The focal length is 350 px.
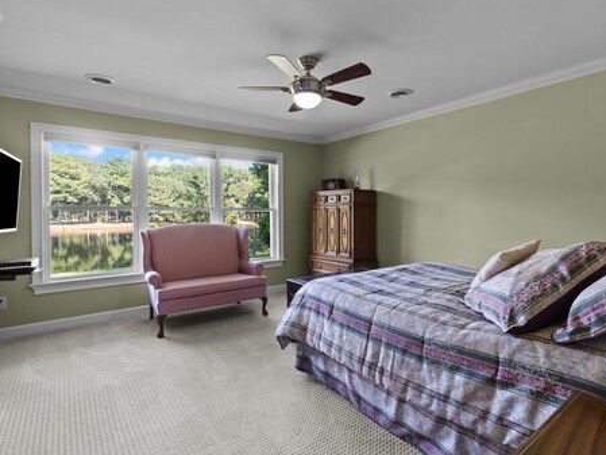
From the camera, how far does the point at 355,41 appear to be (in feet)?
8.64

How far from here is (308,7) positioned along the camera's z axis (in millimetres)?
2204

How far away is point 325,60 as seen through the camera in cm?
297

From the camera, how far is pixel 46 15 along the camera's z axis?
7.72 ft

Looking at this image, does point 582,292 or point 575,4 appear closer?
point 582,292

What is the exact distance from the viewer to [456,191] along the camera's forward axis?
4.08 m

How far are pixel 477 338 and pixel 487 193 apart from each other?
2.68 metres

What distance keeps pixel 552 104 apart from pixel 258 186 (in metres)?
3.82

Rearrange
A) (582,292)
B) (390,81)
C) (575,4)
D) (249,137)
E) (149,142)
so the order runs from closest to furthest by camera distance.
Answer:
(582,292)
(575,4)
(390,81)
(149,142)
(249,137)

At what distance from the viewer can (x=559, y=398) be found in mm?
1271

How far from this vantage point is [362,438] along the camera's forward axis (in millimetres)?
1980

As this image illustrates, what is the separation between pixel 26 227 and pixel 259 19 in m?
3.27

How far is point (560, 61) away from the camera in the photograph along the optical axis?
9.52 feet

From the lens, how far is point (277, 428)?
6.85 ft

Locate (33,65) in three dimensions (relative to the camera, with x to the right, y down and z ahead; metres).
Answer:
(-2.41, -1.45, 3.14)

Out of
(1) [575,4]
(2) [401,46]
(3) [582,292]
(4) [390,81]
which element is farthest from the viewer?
(4) [390,81]

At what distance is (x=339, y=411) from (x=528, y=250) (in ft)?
5.09

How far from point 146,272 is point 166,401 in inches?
73.7

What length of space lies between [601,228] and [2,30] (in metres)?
5.05

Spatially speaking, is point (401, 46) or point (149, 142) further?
point (149, 142)

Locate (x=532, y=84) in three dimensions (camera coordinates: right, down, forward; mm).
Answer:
(2255, -1408, 3302)

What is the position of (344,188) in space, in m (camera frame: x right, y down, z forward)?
(0.67, -0.62, 5.45)

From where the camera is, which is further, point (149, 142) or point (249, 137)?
point (249, 137)
